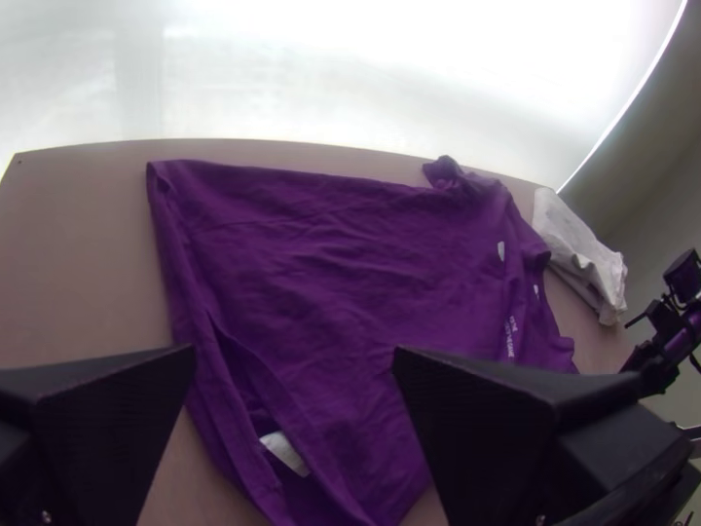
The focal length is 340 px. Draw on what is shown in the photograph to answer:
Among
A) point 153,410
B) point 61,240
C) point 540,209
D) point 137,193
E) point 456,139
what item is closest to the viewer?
point 153,410

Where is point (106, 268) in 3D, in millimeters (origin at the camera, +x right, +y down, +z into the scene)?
(-256, 5, 288)

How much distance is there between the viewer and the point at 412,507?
10.59 inches

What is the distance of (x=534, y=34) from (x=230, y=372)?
0.833m

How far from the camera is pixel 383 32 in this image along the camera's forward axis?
1.604 ft

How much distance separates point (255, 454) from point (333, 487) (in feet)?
0.257

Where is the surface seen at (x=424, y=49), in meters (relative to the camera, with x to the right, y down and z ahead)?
(0.155, -0.398, 0.533)

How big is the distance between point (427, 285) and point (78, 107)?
2.126 ft

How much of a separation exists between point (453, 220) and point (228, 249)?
342 mm

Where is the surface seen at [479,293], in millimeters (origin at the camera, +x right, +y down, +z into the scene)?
(179, 41, 439)

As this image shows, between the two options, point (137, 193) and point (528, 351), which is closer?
point (137, 193)

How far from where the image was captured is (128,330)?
0.870ft

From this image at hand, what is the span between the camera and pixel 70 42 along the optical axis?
302mm

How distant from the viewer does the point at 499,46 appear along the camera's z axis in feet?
1.798

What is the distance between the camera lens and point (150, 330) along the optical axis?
0.902 ft

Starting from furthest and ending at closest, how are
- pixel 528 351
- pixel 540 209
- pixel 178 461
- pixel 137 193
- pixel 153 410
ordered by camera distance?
pixel 540 209, pixel 528 351, pixel 137 193, pixel 178 461, pixel 153 410

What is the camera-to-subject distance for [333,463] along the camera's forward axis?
0.873 feet

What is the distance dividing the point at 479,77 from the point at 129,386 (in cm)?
77.6

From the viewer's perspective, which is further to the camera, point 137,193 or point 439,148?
point 439,148

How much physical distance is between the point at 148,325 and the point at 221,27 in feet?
1.485

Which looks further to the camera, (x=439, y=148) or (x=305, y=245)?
(x=439, y=148)

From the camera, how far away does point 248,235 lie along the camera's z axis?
36.2cm

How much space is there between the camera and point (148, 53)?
38.9cm
